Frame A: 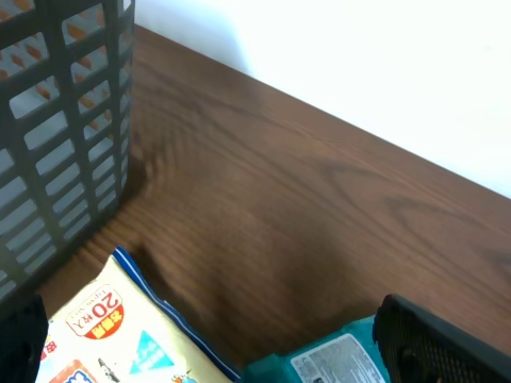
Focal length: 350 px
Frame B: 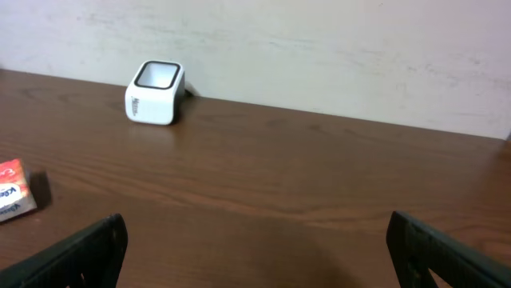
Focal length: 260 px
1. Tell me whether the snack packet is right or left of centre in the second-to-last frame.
left
